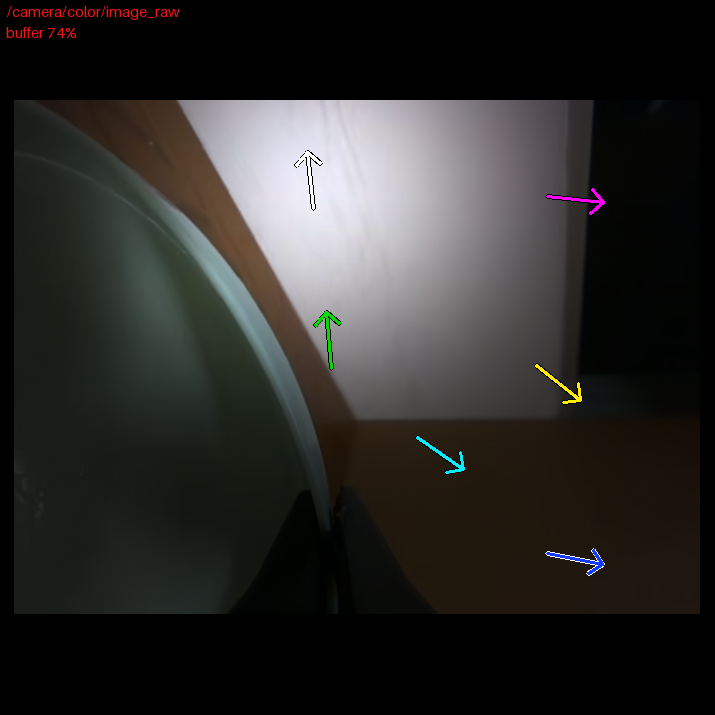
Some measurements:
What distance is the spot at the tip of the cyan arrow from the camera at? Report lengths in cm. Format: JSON {"answer_cm": 77.1}
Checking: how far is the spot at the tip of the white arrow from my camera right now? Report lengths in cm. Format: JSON {"answer_cm": 47.7}
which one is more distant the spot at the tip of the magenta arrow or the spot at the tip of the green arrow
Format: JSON {"answer": "spot at the tip of the green arrow"}
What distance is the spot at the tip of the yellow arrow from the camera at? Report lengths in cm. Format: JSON {"answer_cm": 79.0}
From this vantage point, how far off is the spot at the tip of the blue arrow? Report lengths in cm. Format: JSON {"answer_cm": 63.4}
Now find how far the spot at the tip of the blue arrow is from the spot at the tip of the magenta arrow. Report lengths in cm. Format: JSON {"answer_cm": 45.7}
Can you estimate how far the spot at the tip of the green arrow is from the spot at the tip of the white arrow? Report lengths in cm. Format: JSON {"answer_cm": 25.1}
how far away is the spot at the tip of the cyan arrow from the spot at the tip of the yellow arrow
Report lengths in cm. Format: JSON {"answer_cm": 22.3}
